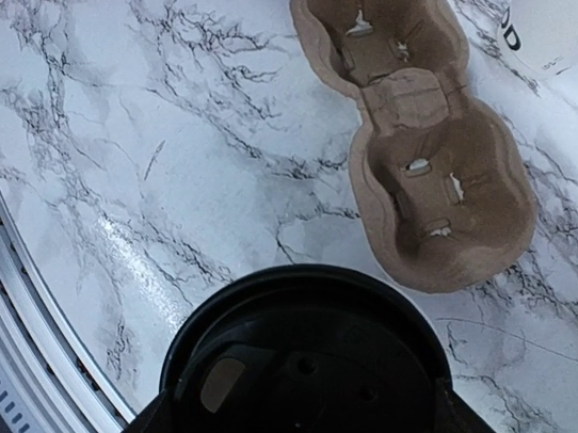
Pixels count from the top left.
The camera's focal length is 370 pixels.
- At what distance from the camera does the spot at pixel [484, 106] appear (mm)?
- 189 mm.
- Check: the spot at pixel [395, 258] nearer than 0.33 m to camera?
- Yes.
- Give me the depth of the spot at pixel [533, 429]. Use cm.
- 20.4 cm.
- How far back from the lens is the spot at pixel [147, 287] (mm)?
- 224 mm.
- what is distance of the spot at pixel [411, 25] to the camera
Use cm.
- 21.9 cm.
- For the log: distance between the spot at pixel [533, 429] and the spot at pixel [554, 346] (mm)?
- 67 mm.
